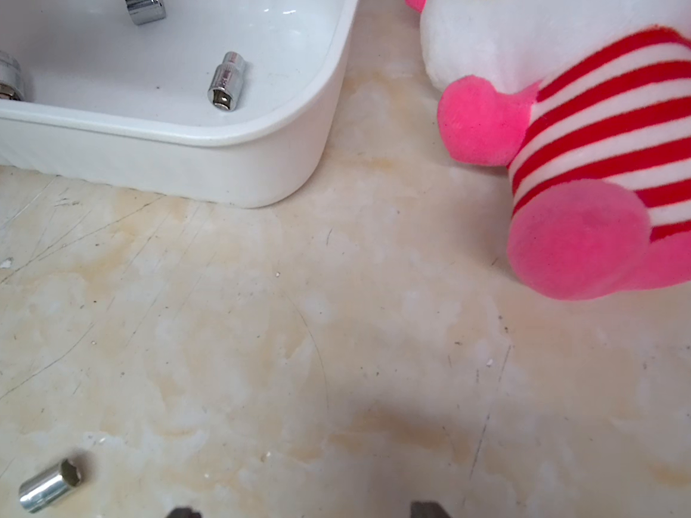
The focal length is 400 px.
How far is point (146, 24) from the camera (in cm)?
27.1
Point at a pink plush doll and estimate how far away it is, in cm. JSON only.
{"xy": [592, 80], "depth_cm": 14.6}
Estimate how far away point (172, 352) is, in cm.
19.5
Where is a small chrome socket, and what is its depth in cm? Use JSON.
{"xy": [226, 84], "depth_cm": 22.9}
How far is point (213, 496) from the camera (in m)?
0.171
